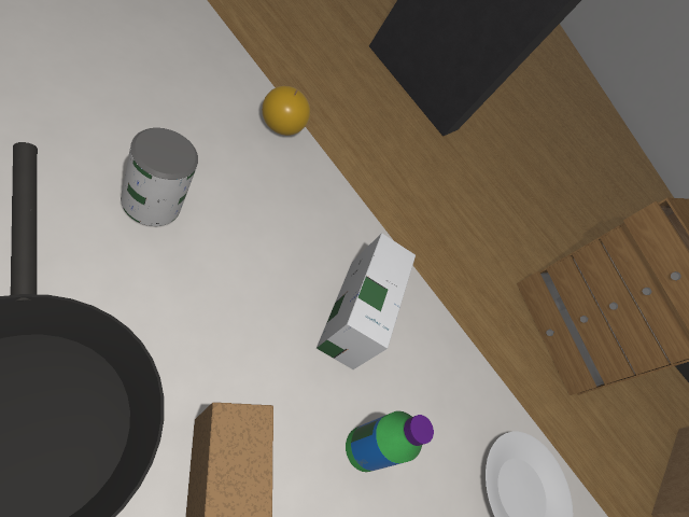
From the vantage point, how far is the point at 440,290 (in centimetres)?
182.3

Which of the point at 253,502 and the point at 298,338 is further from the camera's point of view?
the point at 298,338

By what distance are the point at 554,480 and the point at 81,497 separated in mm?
628

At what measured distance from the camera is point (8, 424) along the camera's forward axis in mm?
444

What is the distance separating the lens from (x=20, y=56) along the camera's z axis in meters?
0.641

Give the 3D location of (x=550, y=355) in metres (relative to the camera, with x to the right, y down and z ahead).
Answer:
(0.837, 0.395, 1.930)

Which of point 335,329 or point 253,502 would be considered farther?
point 335,329

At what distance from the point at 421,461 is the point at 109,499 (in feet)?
1.240

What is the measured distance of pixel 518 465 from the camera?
2.300 ft

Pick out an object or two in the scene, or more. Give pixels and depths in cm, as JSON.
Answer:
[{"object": "bottle", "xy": [388, 441], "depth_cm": 52.1}, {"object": "box", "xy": [367, 304], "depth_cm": 60.1}, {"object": "can", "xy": [157, 176], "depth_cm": 52.7}]

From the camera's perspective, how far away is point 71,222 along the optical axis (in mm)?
566

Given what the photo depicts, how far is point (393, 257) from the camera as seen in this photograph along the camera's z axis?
0.661 metres

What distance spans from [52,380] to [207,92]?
495mm

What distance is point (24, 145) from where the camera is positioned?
1.657 feet

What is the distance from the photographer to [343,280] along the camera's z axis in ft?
2.355

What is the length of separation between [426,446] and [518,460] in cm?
16.2

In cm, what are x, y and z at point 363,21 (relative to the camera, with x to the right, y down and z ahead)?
(10.0, -125.6, 251.5)

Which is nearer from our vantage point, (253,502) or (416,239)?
(253,502)
